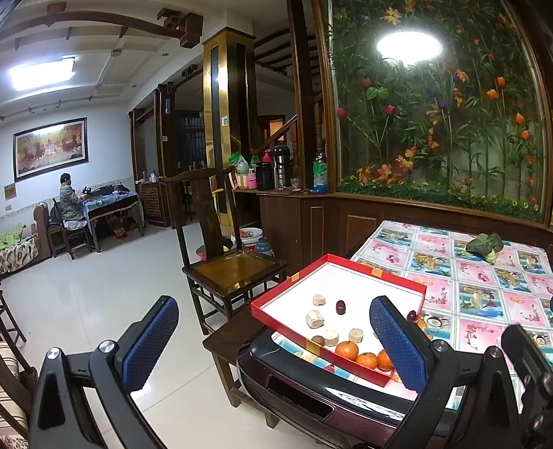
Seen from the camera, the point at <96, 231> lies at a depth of 2.89 m.
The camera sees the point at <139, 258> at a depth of 2.44 m.
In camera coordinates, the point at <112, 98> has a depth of 3.33 m.
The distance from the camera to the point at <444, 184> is 1.24 m.
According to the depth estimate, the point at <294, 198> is 1.72 m from the camera.
